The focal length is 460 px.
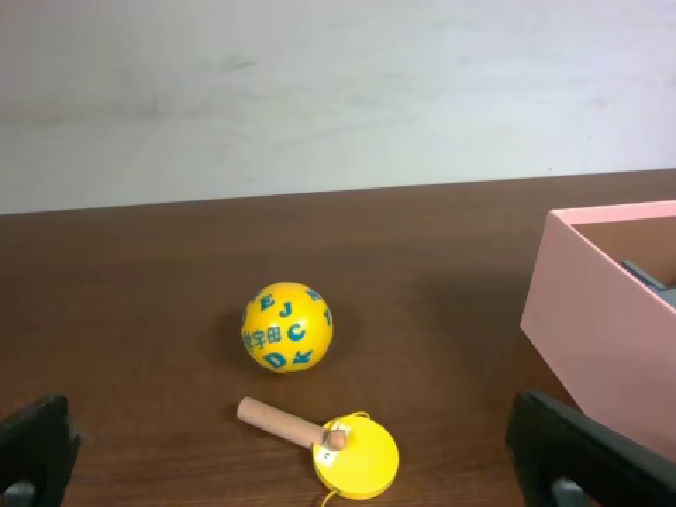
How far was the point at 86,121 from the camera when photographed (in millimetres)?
546

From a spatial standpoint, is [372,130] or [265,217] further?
[372,130]

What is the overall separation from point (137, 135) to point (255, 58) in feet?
0.590

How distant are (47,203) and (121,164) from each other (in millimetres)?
124

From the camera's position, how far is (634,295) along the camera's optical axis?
25.4cm

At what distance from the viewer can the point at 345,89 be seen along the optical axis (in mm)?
570

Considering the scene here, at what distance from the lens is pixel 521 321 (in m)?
0.381

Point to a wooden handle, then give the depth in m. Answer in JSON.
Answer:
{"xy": [282, 423], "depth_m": 0.279}

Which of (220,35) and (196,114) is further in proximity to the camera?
(196,114)

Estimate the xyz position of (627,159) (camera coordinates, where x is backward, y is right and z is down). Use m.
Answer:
(-0.671, 0.400, -0.130)

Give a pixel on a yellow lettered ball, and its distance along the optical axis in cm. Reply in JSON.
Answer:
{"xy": [286, 328], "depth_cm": 29.9}

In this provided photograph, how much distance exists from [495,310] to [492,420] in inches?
4.76

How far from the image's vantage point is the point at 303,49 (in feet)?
1.776

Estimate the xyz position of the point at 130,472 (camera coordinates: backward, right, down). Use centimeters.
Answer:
(-26.2, -12.5, 13.1)

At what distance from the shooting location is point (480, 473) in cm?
26.9

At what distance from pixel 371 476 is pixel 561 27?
0.559 meters

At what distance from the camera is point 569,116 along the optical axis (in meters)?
0.626

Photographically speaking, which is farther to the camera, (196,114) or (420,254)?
(196,114)

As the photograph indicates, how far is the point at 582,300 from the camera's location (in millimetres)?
299
